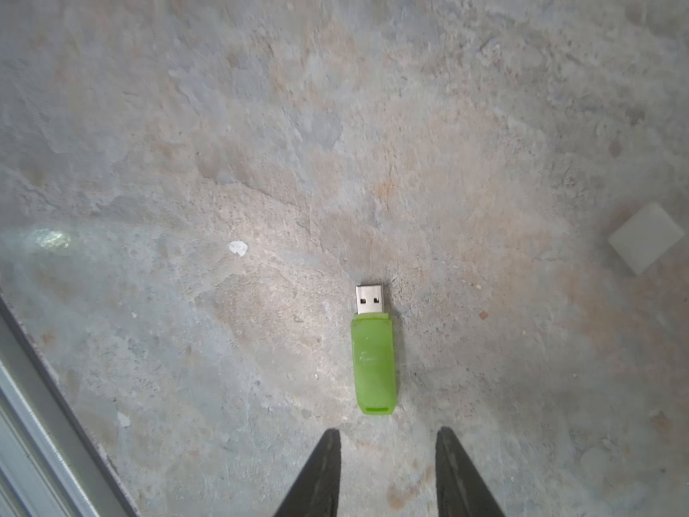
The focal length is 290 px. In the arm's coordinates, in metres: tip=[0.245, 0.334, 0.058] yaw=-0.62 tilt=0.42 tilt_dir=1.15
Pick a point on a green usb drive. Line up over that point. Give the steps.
Green usb drive: at (372, 329)
Where the gripper would land: (396, 391)
Gap right in the picture ≈ -0.011 m
Gap up in the picture ≈ 0.025 m
Picture right, in the arm's axes = (cos(yaw), sin(yaw)) = (cos(-0.62), sin(-0.62)) = (0.814, -0.581)
Picture up, in the arm's axes = (-sin(yaw), cos(yaw)) = (0.581, 0.814)
Move = gap right * picture right + gap up * picture up = -0.011 * (0.814, -0.581) + 0.025 * (0.581, 0.814) = (0.006, 0.027) m
Target = tip + move = (0.245, 0.334) + (0.006, 0.027) = (0.251, 0.361) m
Length of the move = sqrt(0.006^2 + 0.027^2) = 0.028 m
Lined up before moving (within 0.02 m)? 0.028 >= 0.02, so no
